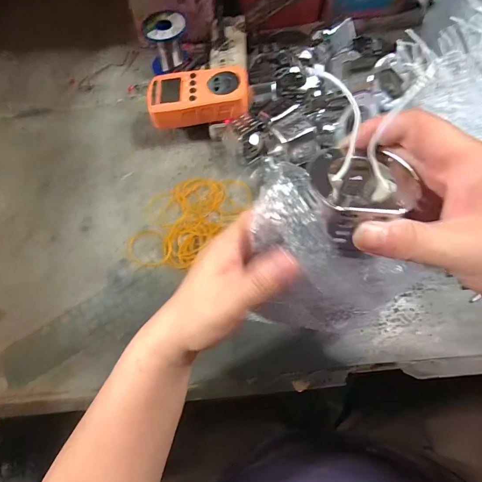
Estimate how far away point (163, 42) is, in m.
0.470
